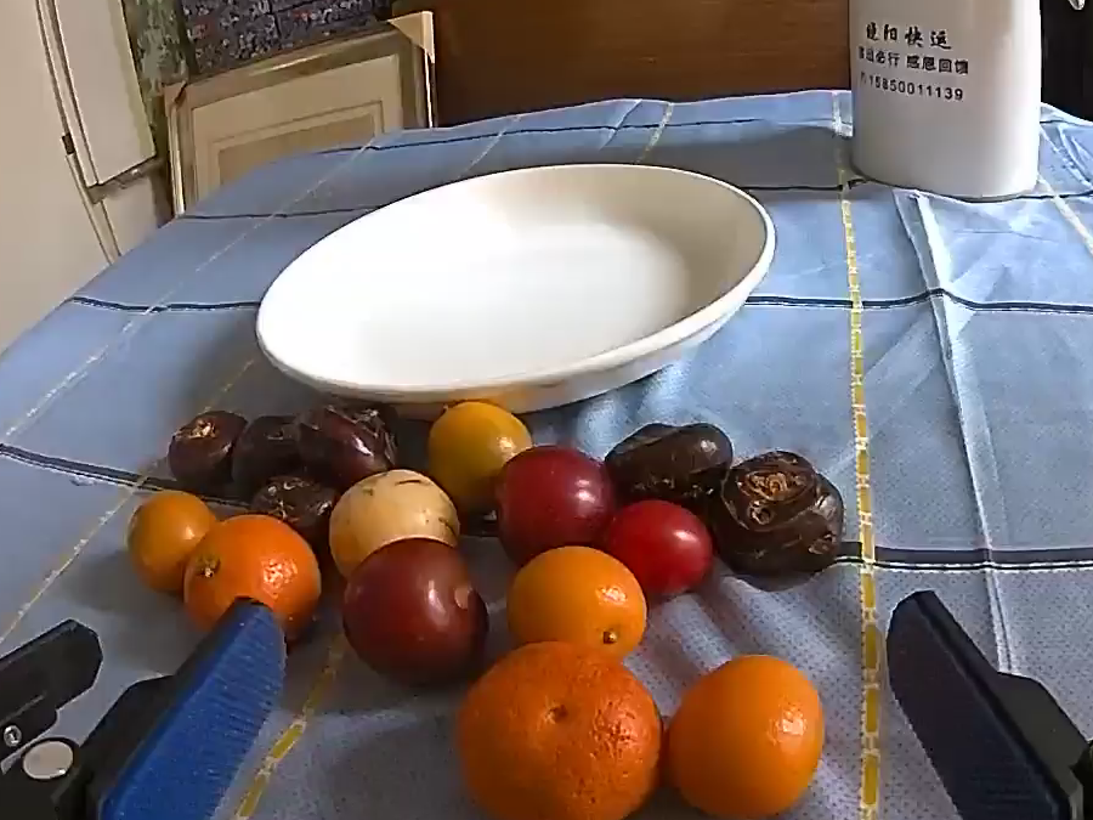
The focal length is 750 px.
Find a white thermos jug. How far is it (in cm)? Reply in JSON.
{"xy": [945, 20], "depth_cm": 38.1}
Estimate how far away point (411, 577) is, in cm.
18.9
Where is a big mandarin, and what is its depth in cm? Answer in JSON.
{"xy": [554, 728], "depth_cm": 14.3}
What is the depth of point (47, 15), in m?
1.052
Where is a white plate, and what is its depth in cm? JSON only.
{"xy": [533, 289], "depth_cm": 38.4}
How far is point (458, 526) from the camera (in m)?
0.235
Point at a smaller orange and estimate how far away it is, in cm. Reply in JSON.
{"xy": [567, 595], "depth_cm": 18.4}
